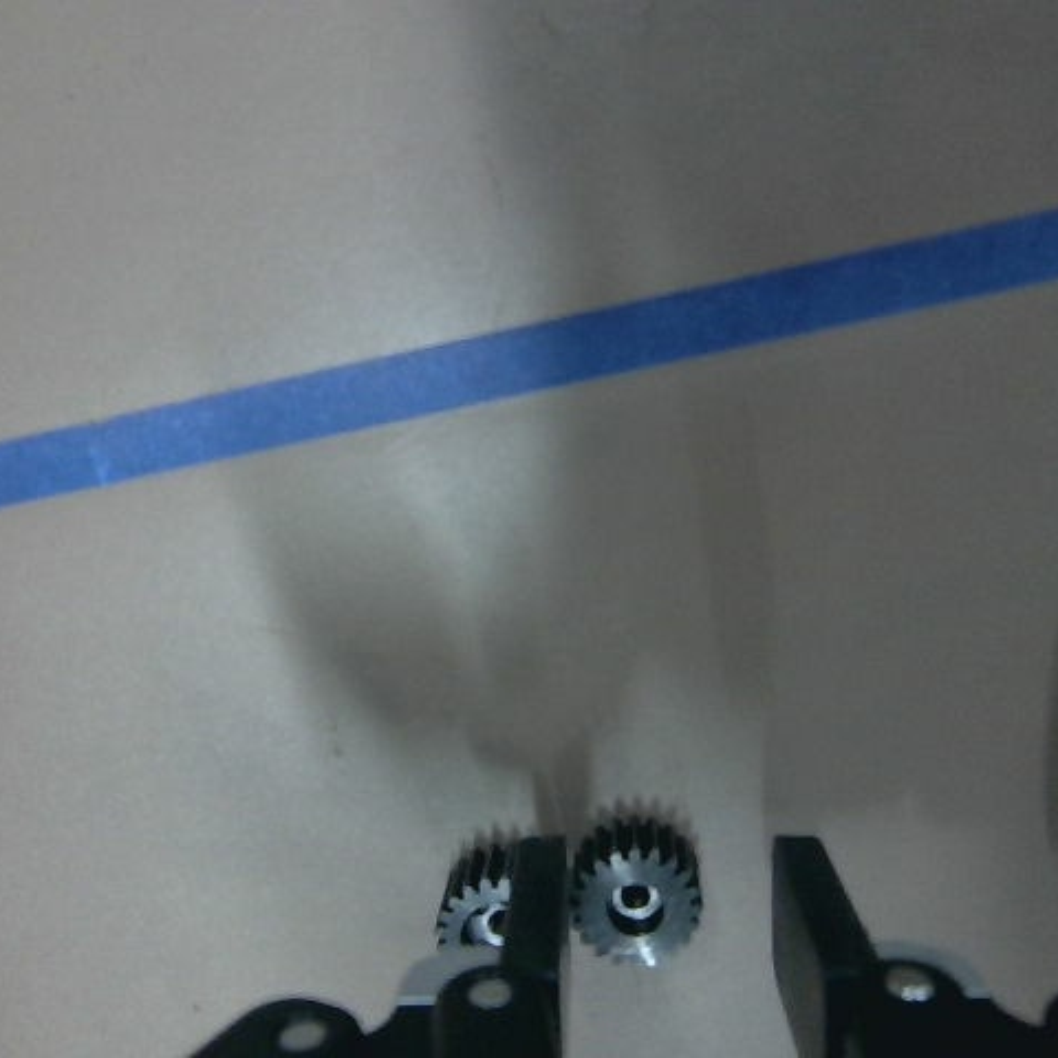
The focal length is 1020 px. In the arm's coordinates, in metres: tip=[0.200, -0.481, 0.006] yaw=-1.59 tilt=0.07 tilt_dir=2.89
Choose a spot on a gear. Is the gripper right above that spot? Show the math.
Gear: at (635, 898)
Going straight down, the gripper lands at: (668, 885)
Gap right in the picture ~ -0.005 m
Gap up in the picture ~ -0.004 m
Picture right, in the arm's axes = (cos(yaw), sin(yaw)) = (cos(-1.59), sin(-1.59)) = (-0.019, -1.000)
Picture up, in the arm's axes = (-sin(yaw), cos(yaw)) = (1.000, -0.019)
Move = gap right * picture right + gap up * picture up = -0.005 * (-0.019, -1.000) + (-0.004) * (1.000, -0.019) = (-0.004, 0.005) m
Target = tip + move = (0.200, -0.481) + (-0.004, 0.005) = (0.196, -0.476) m
Distance to move = sqrt((-0.004)**2 + 0.005**2) = 0.006 m
Lined up (within 0.02 m)? 0.006 < 0.02, so yes
